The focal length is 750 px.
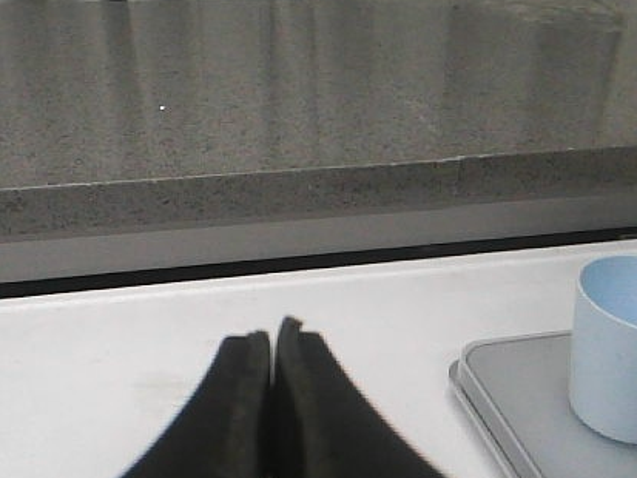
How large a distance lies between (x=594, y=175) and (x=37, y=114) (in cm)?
48.9

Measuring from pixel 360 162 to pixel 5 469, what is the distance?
1.082 ft

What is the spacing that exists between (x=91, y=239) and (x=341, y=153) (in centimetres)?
21.0

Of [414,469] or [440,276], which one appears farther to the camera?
[440,276]

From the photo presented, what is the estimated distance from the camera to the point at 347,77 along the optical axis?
0.788 meters

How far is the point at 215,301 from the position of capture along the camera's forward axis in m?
0.591

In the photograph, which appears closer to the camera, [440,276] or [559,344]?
[559,344]

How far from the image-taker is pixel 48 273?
58.7cm

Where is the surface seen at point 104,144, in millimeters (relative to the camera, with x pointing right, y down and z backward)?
(-177, -78, -615)

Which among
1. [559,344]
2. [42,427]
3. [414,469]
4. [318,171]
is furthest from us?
[318,171]

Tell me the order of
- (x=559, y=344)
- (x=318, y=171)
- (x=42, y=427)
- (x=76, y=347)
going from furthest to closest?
1. (x=318, y=171)
2. (x=76, y=347)
3. (x=559, y=344)
4. (x=42, y=427)

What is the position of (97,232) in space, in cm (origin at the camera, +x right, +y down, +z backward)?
(-17.0, -0.5, -57.6)

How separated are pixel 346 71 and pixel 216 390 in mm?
732

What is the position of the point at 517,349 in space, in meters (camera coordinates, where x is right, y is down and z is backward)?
(0.126, 0.070, -0.496)

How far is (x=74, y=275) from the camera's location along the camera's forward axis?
23.37 inches

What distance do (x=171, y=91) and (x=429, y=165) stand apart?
27.9 centimetres

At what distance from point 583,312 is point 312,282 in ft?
0.852

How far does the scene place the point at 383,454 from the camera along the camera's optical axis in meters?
0.083

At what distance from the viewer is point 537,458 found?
0.417m

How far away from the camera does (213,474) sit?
0.077 m

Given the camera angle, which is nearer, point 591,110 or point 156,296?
point 156,296

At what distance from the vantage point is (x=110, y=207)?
1.845 ft

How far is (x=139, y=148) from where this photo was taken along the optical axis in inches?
23.92
